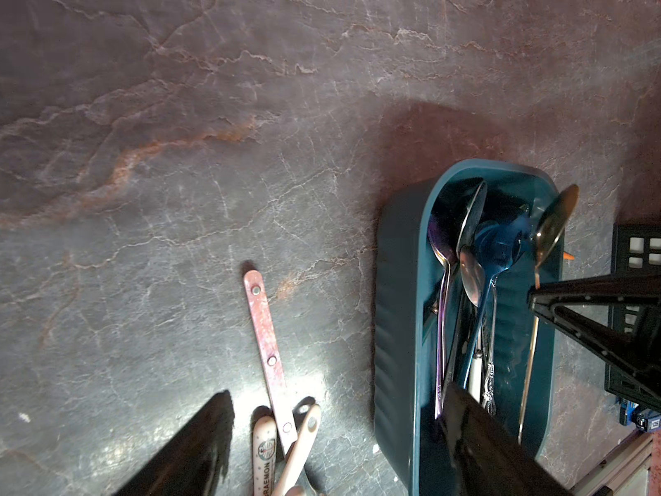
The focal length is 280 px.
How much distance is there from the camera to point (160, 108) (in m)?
0.158

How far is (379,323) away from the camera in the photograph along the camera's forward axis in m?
0.215

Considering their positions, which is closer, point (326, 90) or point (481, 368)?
point (326, 90)

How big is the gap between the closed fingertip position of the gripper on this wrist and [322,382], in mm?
130

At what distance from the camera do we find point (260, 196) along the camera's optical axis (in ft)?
0.607

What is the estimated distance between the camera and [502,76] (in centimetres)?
28.0

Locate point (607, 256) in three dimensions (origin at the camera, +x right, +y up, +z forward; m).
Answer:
(0.427, -0.012, 0.415)

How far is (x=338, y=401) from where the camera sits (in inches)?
8.81

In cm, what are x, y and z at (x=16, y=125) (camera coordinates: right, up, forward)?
(-14.7, 5.4, 13.5)

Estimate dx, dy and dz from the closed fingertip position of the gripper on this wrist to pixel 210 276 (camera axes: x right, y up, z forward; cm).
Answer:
(-7.8, 3.3, 8.1)

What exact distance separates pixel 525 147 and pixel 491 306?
0.177 m

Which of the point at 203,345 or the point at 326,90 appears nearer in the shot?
the point at 203,345

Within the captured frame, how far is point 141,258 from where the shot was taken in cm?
16.0

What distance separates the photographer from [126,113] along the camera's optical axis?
0.152m

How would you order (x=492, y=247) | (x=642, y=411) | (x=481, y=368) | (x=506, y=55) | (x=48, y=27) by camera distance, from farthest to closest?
(x=642, y=411)
(x=506, y=55)
(x=481, y=368)
(x=492, y=247)
(x=48, y=27)

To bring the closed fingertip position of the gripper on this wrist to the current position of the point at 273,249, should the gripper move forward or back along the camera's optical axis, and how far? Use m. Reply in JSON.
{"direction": "forward", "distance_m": 0.096}

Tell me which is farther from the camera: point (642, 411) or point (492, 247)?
point (642, 411)

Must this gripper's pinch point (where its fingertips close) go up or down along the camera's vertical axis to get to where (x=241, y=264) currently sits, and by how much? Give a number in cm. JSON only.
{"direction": "up", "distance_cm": 4.0}

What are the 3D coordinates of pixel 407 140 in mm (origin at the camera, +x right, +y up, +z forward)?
(65, 85, 233)

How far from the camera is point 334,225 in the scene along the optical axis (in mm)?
210

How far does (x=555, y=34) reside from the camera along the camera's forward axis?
1.029 ft

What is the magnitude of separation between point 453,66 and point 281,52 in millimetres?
163

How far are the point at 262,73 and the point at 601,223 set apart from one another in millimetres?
500

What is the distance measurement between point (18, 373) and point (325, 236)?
17.6 cm

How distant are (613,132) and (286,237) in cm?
51.2

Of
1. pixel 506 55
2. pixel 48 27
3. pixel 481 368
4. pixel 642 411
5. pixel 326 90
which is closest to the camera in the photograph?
pixel 48 27

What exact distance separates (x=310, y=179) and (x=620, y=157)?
1.676ft
